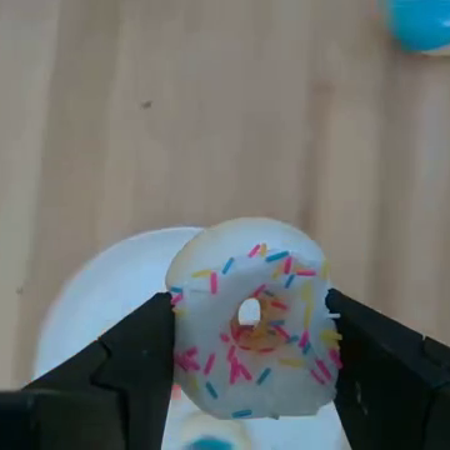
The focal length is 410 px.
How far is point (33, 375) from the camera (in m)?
0.280
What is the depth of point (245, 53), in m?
0.283
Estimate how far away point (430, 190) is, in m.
0.266
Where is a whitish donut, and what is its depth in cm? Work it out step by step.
Location: (255, 370)
Opposite edges: (244, 219), (263, 416)
Size in the image = √((263 − 244)² + (416 − 219)²) = 198 px
Real size ≈ 4.7 cm
Distance from the camera = focal length × real size ÷ size in the image = 410 × 4.7 ÷ 198 = 9.7 cm
